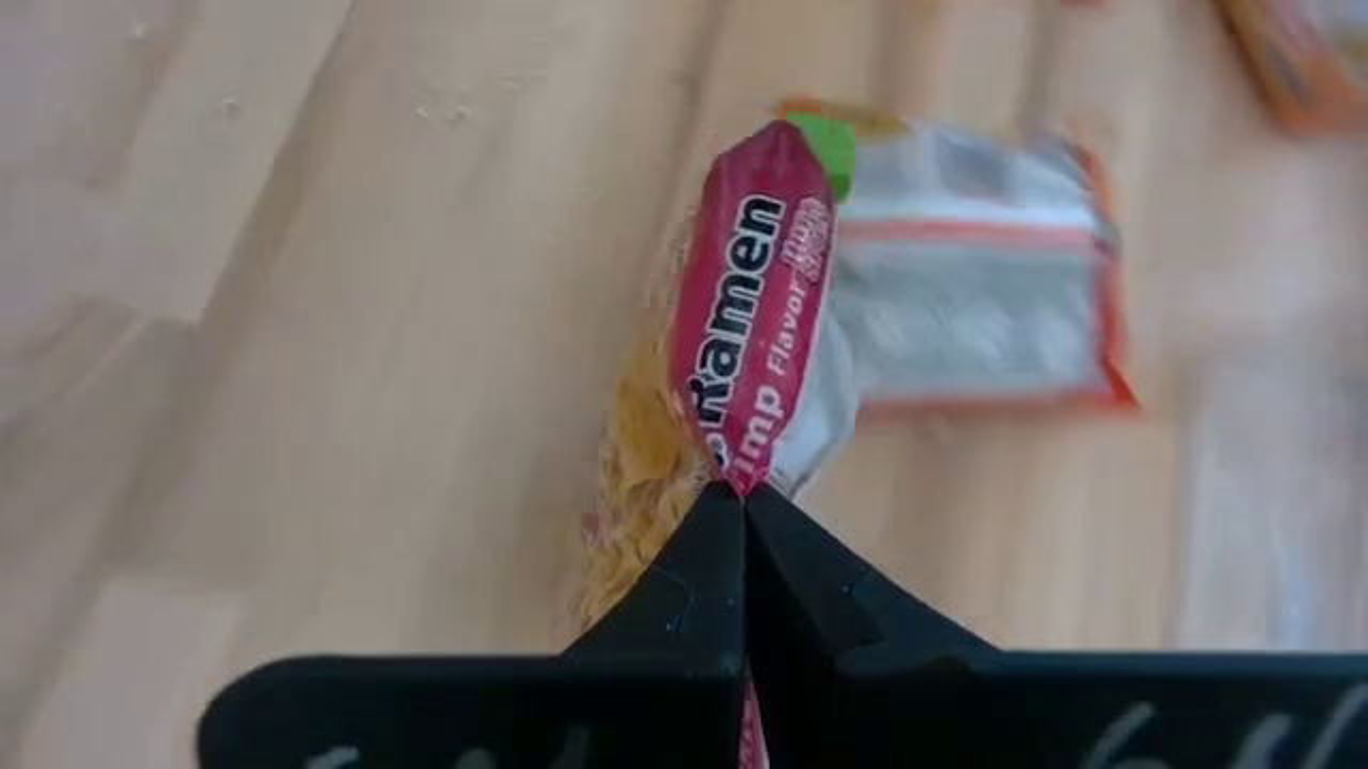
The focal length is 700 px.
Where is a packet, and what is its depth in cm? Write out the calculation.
Pixel: (975, 278)
Endpoints: (956, 132), (958, 405)
Span in the image = √((958 - 956)² + (405 - 132)²) = 273 px
Actual span ≈ 10.0 cm
Depth = focal length · actual span / span in the image = 700 · 10.0 / 273 = 25.6 cm
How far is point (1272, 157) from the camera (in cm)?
33.4
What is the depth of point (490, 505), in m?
0.238
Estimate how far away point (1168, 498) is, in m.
0.283
